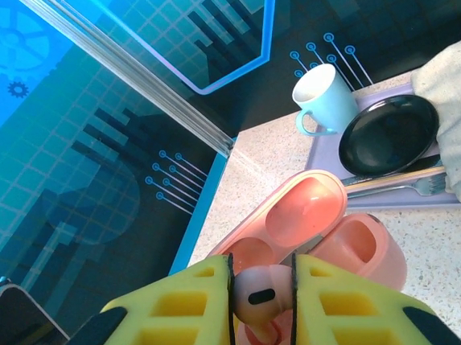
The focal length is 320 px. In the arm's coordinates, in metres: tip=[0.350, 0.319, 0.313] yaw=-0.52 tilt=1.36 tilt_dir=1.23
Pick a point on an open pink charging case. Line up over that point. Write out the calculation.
Open pink charging case: pixel (323, 227)
Where the gripper would land: below the image
Gap right in the image ~ 0.016 m
Gap up in the image ~ 0.016 m
Image right, in the arm's axes = (cos(yaw), sin(yaw)) = (cos(-0.52), sin(-0.52)) = (0.868, -0.497)
Image up, in the arm's axes = (-sin(yaw), cos(yaw)) = (0.497, 0.868)
Move = gap right * image right + gap up * image up = 0.016 * (0.868, -0.497) + 0.016 * (0.497, 0.868) = (0.022, 0.006) m
New position = tip + move = (0.350, 0.319) + (0.022, 0.006) = (0.372, 0.325) m
Length of the move = sqrt(0.022**2 + 0.006**2) = 0.023 m
Lined up already (within 0.02 m)? 0.023 >= 0.02, so no
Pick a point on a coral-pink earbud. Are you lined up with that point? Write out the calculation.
Coral-pink earbud: pixel (259, 297)
Where the gripper would land: below the image
Gap right in the image ~ 0.006 m
Gap up in the image ~ -0.011 m (measured parallel to the ground, though from here the point appears above the landing spot)
Image right, in the arm's axes = (cos(yaw), sin(yaw)) = (cos(-0.52), sin(-0.52)) = (0.868, -0.497)
Image up, in the arm's axes = (-sin(yaw), cos(yaw)) = (0.497, 0.868)
Move = gap right * image right + gap up * image up = 0.006 * (0.868, -0.497) + (-0.011) * (0.497, 0.868) = (0.000, -0.013) m
New position = tip + move = (0.350, 0.319) + (0.000, -0.013) = (0.350, 0.306) m
Length of the move = sqrt(0.000**2 + (-0.013)**2) = 0.013 m
Lined up (within 0.02 m)? 0.013 < 0.02, so yes
